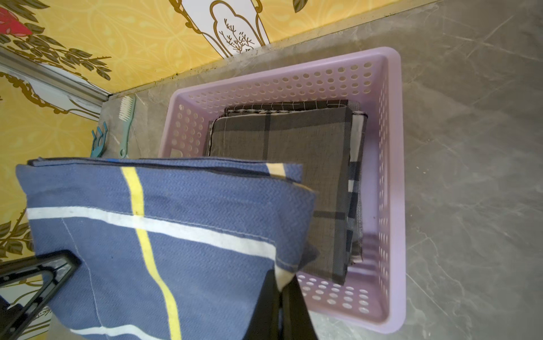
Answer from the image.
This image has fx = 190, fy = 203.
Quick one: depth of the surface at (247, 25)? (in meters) 0.369 meters.
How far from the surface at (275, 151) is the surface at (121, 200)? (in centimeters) 18.5 centimeters.
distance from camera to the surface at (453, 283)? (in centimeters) 21.0 centimeters.
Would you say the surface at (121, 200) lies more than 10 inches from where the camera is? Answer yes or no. No.
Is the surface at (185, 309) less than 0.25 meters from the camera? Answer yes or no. Yes.
